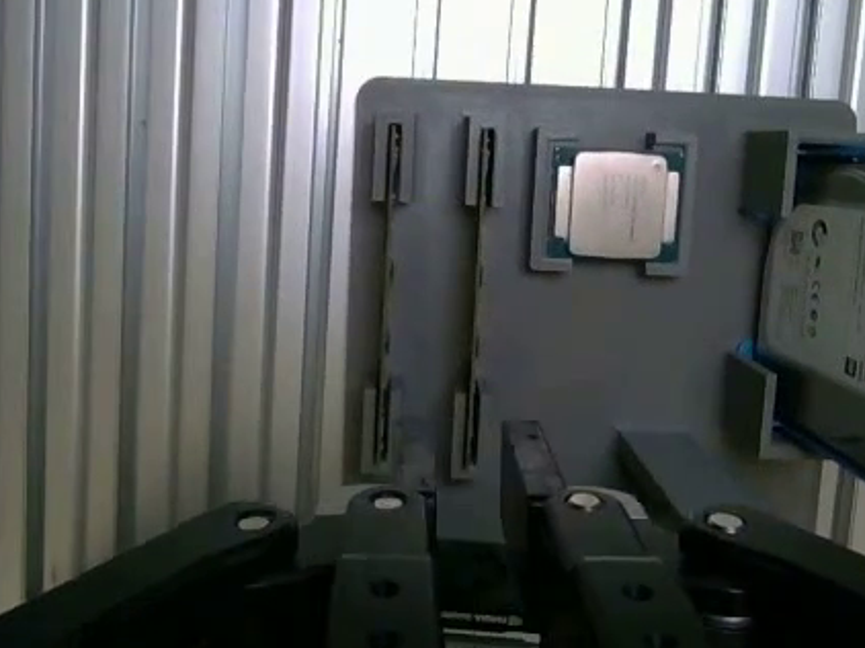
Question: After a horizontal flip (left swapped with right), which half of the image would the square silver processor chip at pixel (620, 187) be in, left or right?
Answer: Left.

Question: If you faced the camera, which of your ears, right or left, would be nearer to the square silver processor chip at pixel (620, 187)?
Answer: Left.

